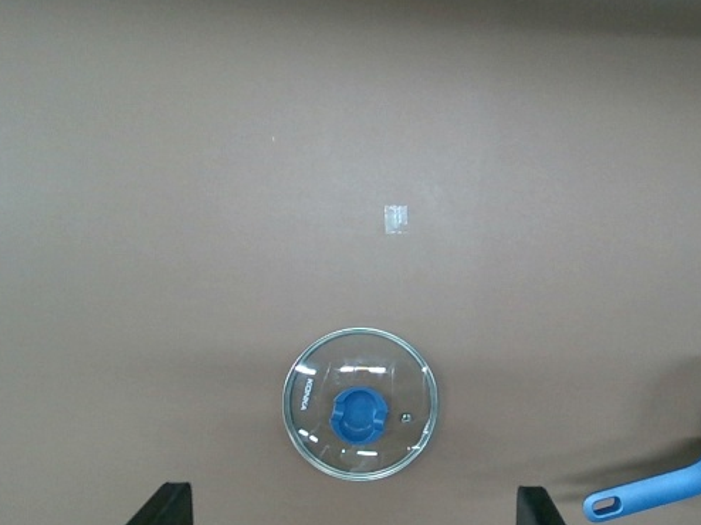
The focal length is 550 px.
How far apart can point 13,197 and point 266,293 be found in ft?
0.975

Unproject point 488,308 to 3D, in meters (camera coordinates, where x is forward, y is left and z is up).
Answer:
(0.598, -0.154, -0.051)

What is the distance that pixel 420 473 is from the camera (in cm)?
60.3

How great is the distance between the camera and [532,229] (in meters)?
0.594

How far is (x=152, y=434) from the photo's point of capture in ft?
2.048

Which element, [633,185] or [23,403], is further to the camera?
[23,403]

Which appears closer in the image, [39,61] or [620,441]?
[620,441]

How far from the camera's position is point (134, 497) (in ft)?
2.052

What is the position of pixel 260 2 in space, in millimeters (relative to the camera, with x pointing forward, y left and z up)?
(613, 96, 281)

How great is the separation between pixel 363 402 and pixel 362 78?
0.346 metres

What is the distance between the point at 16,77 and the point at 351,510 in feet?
1.977

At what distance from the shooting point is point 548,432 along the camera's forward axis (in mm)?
593

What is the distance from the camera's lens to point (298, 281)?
613 millimetres

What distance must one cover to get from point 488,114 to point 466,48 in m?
0.075

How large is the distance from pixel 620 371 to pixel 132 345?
545 millimetres

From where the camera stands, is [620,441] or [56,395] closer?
[620,441]

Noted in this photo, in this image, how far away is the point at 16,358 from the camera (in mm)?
635

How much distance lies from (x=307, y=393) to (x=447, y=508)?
0.206 meters

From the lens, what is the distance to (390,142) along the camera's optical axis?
605mm

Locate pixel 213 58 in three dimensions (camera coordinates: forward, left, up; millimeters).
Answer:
(617, 147, 220)

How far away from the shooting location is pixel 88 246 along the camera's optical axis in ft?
2.063
